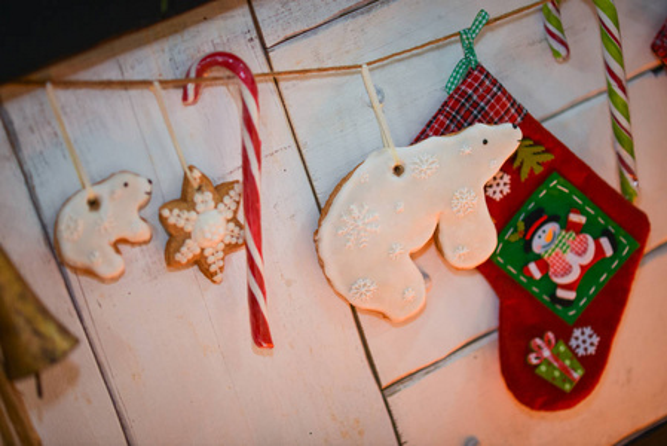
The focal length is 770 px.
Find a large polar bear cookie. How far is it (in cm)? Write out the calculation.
Position in the image: (412, 216)
Edges: (332, 286), (514, 125)
Size in pixels = sqrt((514 - 332)^2 + (286 - 125)^2) = 243 px
Real size: about 12.2 cm
Distance from the camera = focal length * real size / size in pixels = 770 * 12.2 / 243 = 38.7 cm
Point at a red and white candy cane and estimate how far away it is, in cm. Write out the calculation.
Position in the image: (248, 180)
Edges: (225, 52), (269, 347)
Size in pixels = sqrt((269 - 225)^2 + (347 - 52)^2) = 298 px
Real size: about 14.2 cm
Distance from the camera = focal length * real size / size in pixels = 770 * 14.2 / 298 = 36.7 cm
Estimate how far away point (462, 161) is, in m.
0.387
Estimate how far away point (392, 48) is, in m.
0.404
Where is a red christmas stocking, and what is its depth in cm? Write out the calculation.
Position in the image: (548, 253)
Edges: (480, 66), (584, 396)
Size in pixels = sqrt((584 - 480)^2 + (396 - 66)^2) = 346 px
Real size: about 19.0 cm
Distance from the camera = focal length * real size / size in pixels = 770 * 19.0 / 346 = 42.3 cm
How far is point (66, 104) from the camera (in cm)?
36.4
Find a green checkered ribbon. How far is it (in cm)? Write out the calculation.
Position in the image: (467, 51)
Edges: (450, 92), (483, 9)
Size in pixels = sqrt((483 - 450)^2 + (92 - 9)^2) = 89 px
Real size: about 4.7 cm
Distance from the camera = focal length * real size / size in pixels = 770 * 4.7 / 89 = 40.7 cm
